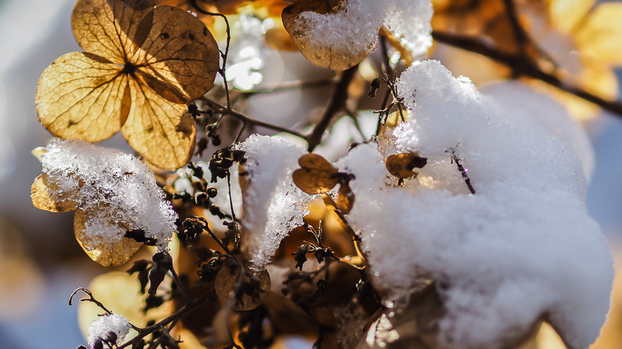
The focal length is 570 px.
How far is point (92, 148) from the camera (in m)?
0.087
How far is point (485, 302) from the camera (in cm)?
7.0
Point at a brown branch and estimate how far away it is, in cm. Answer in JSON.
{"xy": [251, 119], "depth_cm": 9.9}
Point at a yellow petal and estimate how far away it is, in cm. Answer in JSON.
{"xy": [120, 8], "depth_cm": 8.2}
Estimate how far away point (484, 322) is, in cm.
6.8
